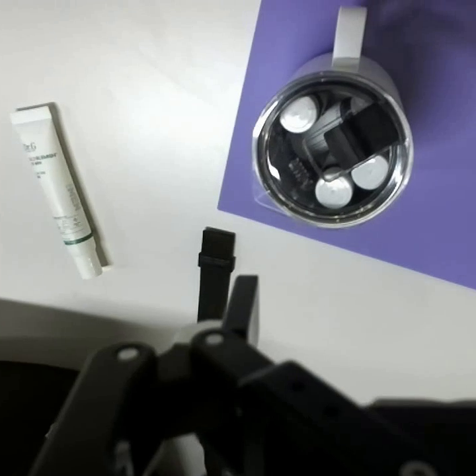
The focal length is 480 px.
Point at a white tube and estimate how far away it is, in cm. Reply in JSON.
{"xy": [57, 192], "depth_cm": 38.5}
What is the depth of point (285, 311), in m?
0.43
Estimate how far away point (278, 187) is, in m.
0.27
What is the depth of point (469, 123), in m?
0.34
